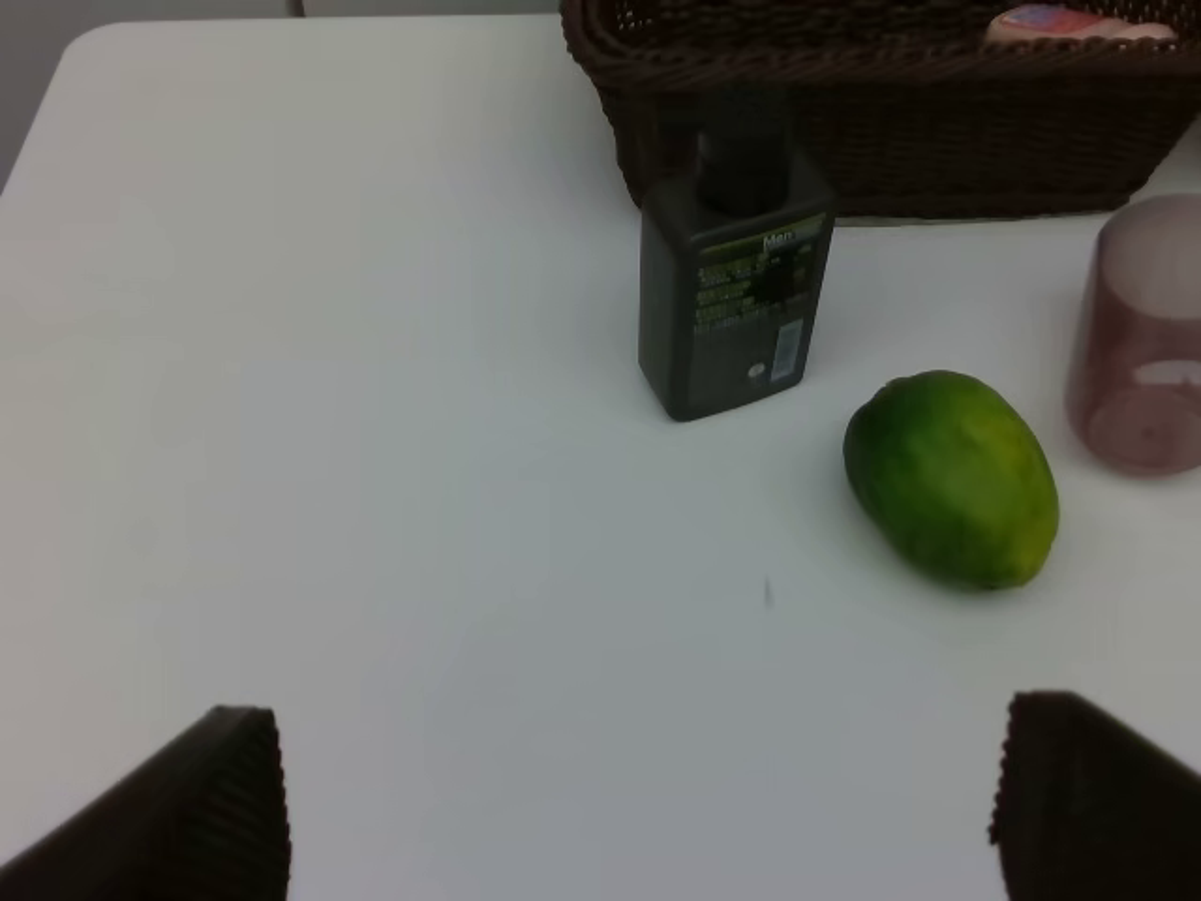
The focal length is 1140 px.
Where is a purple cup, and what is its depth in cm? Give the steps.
Position in the image: (1143, 338)
Opposite edges: (1134, 203), (1134, 475)
Span in the image = 475 - 203 = 272 px
True span ~ 8.7 cm
Depth = focal length * true span / span in the image = 1140 * 8.7 / 272 = 36.5 cm
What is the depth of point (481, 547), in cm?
37.0
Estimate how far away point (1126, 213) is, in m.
0.360
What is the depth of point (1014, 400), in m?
0.406
